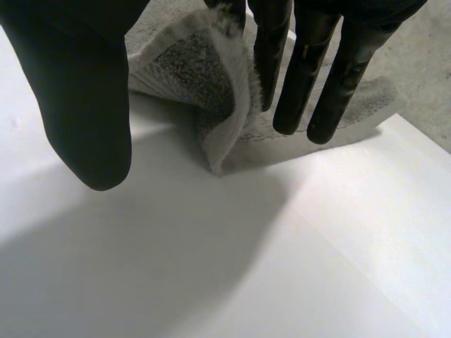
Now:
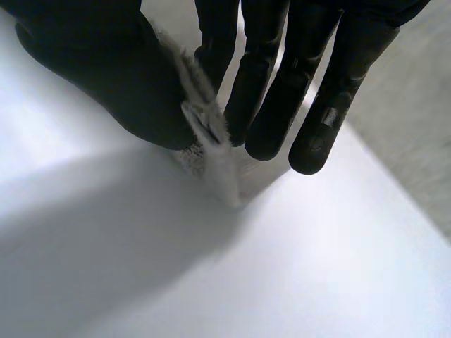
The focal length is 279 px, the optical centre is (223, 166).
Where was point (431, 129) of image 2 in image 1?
[437, 60]
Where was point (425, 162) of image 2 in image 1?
[436, 92]
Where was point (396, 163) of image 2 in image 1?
[409, 99]
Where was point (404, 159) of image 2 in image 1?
[416, 93]
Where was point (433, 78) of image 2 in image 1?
[431, 13]
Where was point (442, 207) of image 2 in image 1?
out of view
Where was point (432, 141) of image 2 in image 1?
[440, 71]
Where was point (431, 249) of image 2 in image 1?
out of view
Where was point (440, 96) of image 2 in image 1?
[441, 28]
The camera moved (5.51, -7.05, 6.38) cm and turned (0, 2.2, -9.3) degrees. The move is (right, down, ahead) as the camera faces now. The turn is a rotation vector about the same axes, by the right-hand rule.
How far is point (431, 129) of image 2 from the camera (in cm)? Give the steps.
Match in image 1: (437, 60)
Lens distortion: small
Without the rotation = (437, 60) rotated by (0, -2.2, 9.3) degrees = (434, 97)
Parallax in y = 97 - 129 = -32 px
Pixels from centre = 97 - 166 = -69 px
Depth = (focal length * move down - pixels from centre * move ahead) / parallax = (279 * (-7.05) - (-69) * 6.38) / (-32) = (-1966.95 - (-440.22)) / (-32) = -1526.73 / (-32) = 47.7 cm
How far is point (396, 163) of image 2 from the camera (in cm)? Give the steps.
Match in image 1: (409, 99)
Lens distortion: small
Without the rotation = (409, 99) rotated by (0, -2.2, 9.3) degrees = (402, 130)
Parallax in y = 130 - 163 = -33 px
Pixels from centre = 130 - 166 = -36 px
Depth = (focal length * move down - pixels from centre * move ahead) / parallax = (279 * (-7.05) - (-36) * 6.38) / (-33) = (-1966.95 - (-229.68)) / (-33) = -1737.27 / (-33) = 52.6 cm
